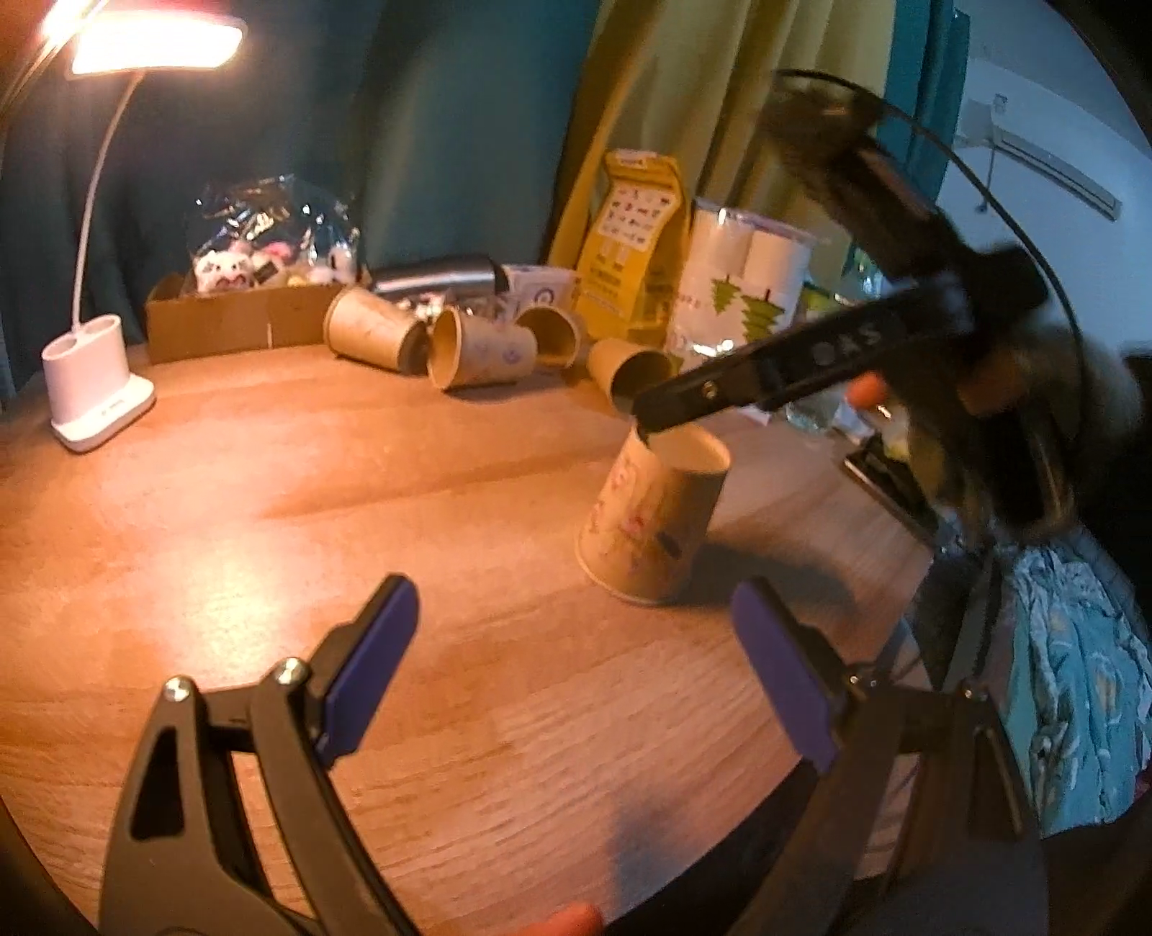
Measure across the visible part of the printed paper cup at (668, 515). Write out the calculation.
Real size: about 5.9 cm
Edge pixels: (601, 487), (707, 531)
Size in the image = sqrt((707 - 601)^2 + (531 - 487)^2) = 115 px
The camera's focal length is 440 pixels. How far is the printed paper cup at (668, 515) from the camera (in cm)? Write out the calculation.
Distance from the camera = focal length * real size / size in the image = 440 * 5.9 / 115 = 22.6 cm
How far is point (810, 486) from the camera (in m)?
0.39
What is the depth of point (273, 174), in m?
0.33
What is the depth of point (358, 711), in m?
0.07
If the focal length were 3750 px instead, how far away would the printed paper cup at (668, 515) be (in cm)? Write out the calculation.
Distance from the camera = focal length * real size / size in the image = 3750 * 5.9 / 115 = 192.4 cm
